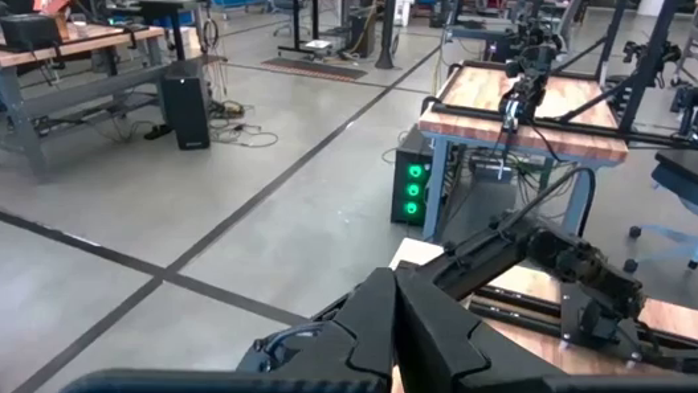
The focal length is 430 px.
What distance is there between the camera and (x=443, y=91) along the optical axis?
7.002 ft

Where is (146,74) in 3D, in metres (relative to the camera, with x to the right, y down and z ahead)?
(-1.605, -0.962, 3.452)

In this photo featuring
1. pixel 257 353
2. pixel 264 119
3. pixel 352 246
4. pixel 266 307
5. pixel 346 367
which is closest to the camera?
pixel 346 367

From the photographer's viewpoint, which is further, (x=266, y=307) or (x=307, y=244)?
(x=307, y=244)

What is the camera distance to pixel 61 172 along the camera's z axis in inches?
124.71

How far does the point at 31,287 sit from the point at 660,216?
3646 millimetres

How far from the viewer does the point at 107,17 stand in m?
3.409

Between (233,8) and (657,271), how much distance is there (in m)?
7.002

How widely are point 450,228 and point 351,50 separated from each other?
4.818m

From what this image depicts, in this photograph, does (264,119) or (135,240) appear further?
(264,119)

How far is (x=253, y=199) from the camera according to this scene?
2.905 m

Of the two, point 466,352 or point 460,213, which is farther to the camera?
point 460,213

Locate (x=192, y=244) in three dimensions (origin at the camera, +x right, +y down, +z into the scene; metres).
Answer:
(-0.885, 0.272, 2.437)

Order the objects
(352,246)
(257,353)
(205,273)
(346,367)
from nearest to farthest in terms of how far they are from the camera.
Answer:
(346,367)
(257,353)
(205,273)
(352,246)

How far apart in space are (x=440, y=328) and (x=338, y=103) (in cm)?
483.1

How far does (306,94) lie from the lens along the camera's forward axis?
16.544ft

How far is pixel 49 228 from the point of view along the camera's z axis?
8.317ft

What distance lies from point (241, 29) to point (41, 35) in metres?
4.831

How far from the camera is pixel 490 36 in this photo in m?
2.926

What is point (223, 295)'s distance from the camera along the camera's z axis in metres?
2.064

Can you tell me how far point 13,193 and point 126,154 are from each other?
80.8cm

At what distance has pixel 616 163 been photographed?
1552mm

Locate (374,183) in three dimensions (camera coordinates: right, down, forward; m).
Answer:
(0.186, -0.094, 3.169)
